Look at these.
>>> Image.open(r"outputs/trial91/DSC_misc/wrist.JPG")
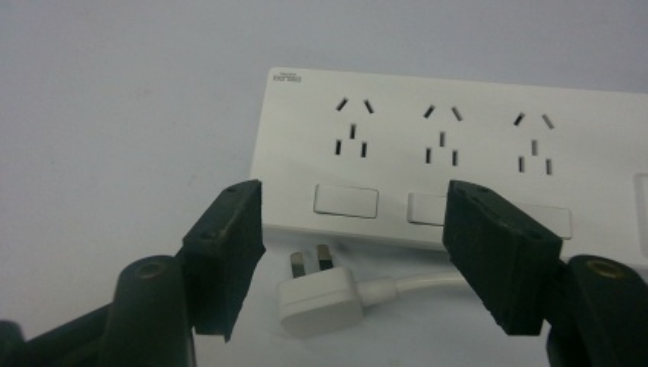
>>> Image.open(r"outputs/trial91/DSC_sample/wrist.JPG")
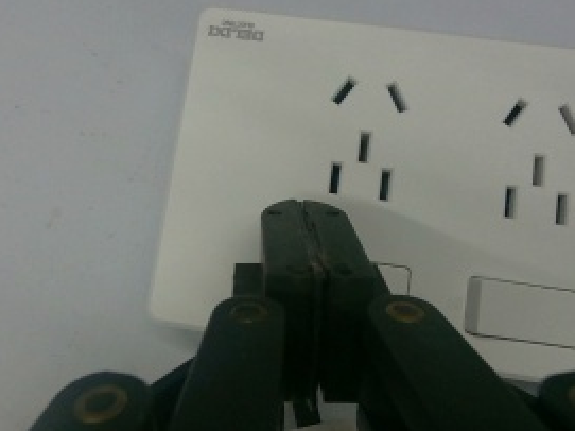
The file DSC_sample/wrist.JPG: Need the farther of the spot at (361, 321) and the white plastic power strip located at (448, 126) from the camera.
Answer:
the white plastic power strip located at (448, 126)
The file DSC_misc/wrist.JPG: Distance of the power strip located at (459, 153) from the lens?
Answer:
161 millimeters
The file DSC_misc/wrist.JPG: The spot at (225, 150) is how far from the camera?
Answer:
196 millimeters
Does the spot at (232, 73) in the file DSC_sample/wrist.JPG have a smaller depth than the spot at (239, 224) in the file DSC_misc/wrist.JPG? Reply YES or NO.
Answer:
NO
